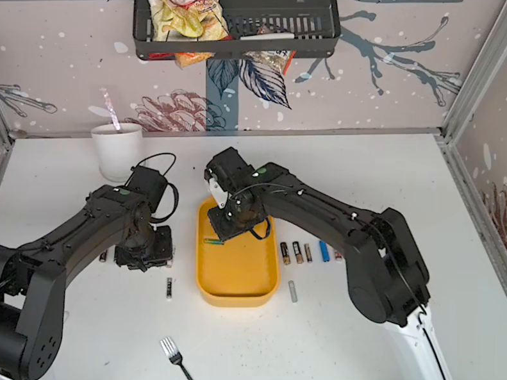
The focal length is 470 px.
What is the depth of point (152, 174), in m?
0.780
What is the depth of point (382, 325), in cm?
60.2
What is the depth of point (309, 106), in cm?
124.2
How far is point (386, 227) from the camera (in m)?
0.628
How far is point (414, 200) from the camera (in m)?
1.096
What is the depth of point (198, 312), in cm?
92.9
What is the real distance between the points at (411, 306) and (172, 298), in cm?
47.3
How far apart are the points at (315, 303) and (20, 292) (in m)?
0.600
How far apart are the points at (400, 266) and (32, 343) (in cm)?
45.8
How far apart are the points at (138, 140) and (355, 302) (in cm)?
59.0
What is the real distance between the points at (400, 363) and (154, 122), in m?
0.847
